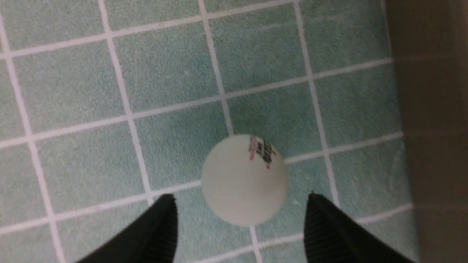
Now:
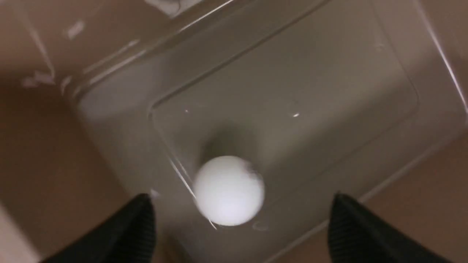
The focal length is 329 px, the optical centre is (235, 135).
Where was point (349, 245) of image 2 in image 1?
on the gripper
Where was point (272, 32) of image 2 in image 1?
out of view
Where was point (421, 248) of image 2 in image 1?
on the gripper
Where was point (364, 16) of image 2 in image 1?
out of view
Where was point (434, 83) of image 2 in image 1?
out of view
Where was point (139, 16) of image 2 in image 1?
out of view
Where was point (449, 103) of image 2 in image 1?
out of view
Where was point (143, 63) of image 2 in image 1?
out of view
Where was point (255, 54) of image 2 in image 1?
out of view
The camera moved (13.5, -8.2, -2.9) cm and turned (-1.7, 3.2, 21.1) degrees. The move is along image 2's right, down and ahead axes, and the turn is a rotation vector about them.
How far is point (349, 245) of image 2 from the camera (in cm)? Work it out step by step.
In image 1: it moves with the camera, so can't triangulate
Depth ≈ 10.0 cm
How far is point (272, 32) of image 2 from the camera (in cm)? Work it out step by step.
In image 1: out of view, so can't triangulate
Depth ≈ 22.3 cm
